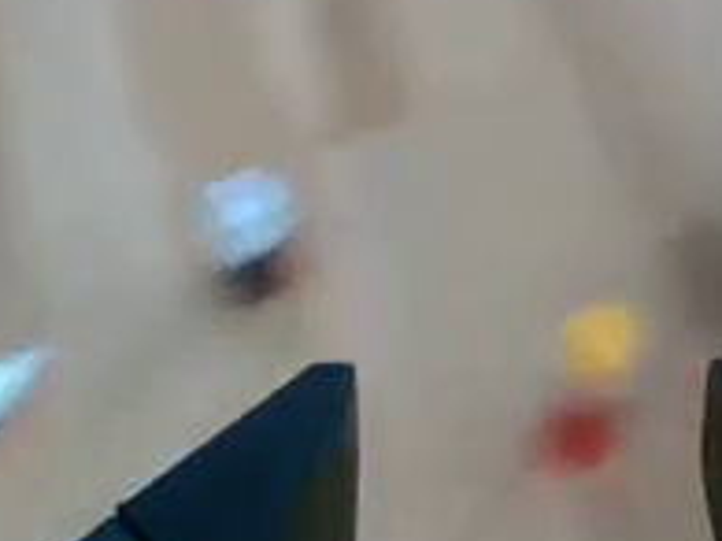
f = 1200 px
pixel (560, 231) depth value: 35.9 centimetres.
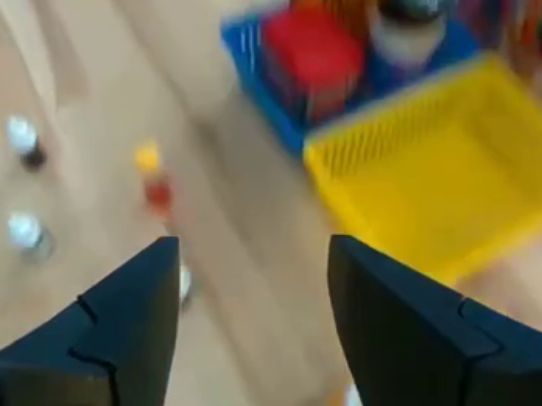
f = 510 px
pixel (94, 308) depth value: 7.0 centimetres.
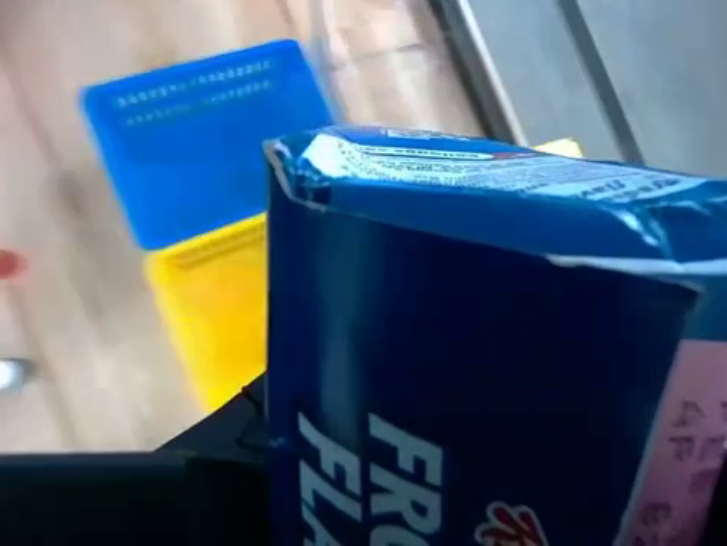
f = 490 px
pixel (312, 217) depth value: 5.3 centimetres.
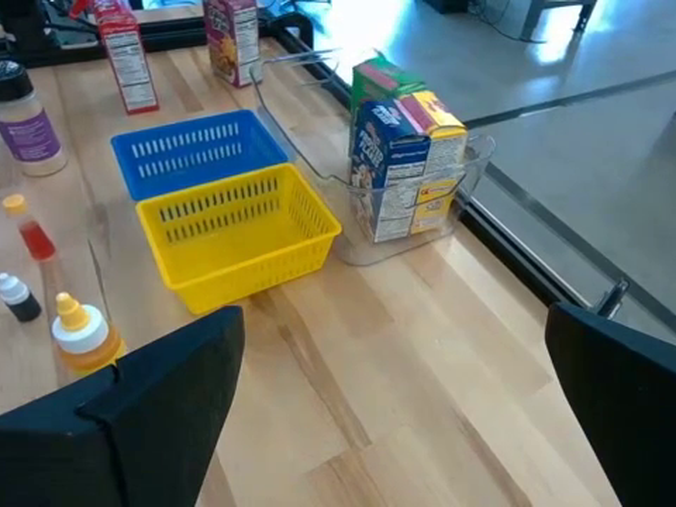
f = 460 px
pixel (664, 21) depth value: 356.0 centimetres.
